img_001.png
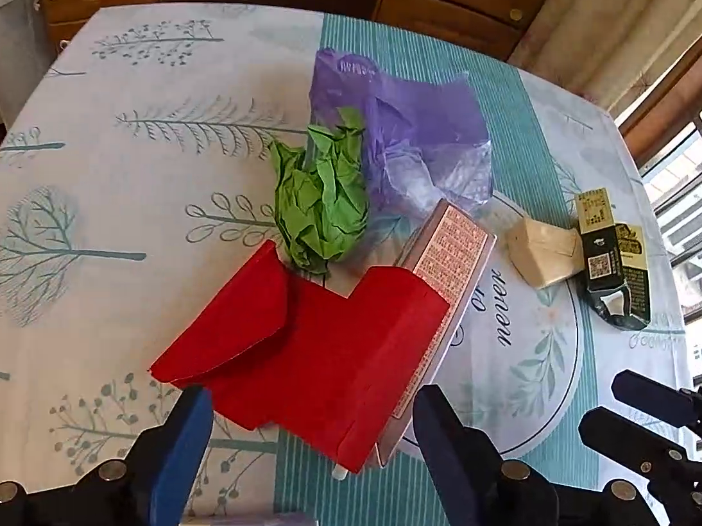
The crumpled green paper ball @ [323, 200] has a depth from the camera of 194 mm.
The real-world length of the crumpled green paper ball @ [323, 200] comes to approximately 84 mm.
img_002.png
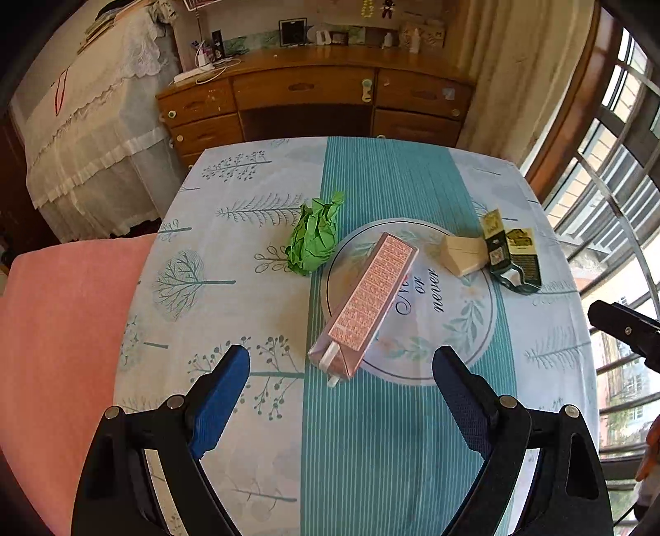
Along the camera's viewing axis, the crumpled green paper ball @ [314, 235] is 251 mm out.
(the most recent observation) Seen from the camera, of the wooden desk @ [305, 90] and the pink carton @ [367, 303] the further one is the wooden desk.
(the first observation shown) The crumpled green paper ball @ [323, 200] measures 49 mm across.
